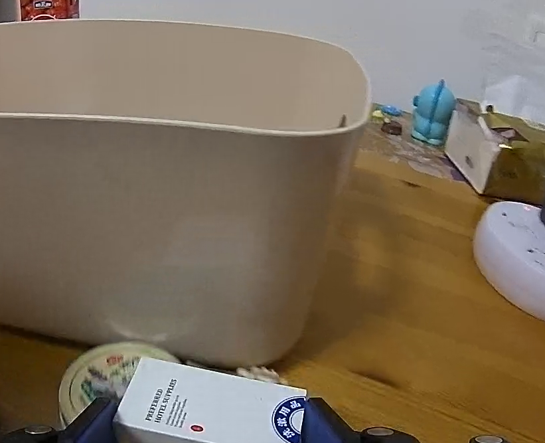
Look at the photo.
How far from the camera would you say the spot at pixel (229, 208) is? Answer: Around 159 millimeters
How far from the camera would you say the spot at pixel (478, 39) is? Answer: Around 556 millimeters
How far from the camera would you say the spot at pixel (179, 82) is? Answer: Around 337 millimeters
How far from the camera would you say the spot at pixel (226, 439) is? Answer: Around 120 millimeters
How far from the camera would you say the spot at pixel (295, 271) is? Answer: Around 183 millimeters
